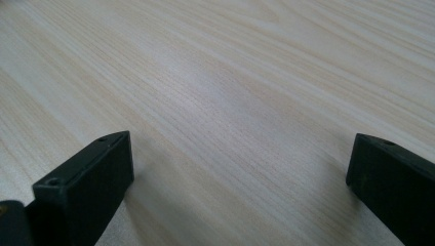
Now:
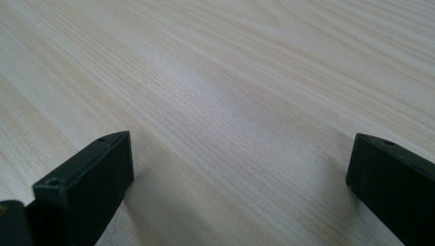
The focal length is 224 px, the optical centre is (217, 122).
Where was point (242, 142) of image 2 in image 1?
[245, 137]
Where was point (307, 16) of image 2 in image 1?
[307, 13]
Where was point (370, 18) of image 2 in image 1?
[370, 15]
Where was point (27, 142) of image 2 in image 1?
[31, 138]
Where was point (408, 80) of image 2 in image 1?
[408, 75]
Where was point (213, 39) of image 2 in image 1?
[215, 36]
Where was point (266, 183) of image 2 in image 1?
[268, 177]
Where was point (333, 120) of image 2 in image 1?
[334, 114]
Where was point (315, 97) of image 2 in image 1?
[316, 92]
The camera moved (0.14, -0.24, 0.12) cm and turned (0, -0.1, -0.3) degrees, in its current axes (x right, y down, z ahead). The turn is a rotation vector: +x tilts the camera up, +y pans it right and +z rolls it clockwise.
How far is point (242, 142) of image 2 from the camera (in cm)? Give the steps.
Match in image 1: (245, 137)
Lens distortion: small
Without the rotation = (245, 137) rotated by (0, 0.1, 0.3) degrees = (245, 137)
Disparity in y = 137 - 142 = -5 px, too small to triangulate
Estimated depth ≈ 10.4 cm
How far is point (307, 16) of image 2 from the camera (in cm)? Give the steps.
Match in image 1: (307, 13)
Lens distortion: small
Without the rotation = (307, 13) rotated by (0, 0.1, 0.3) degrees = (308, 13)
Disparity in y = 13 - 16 = -3 px, too small to triangulate
Estimated depth ≈ 14.4 cm
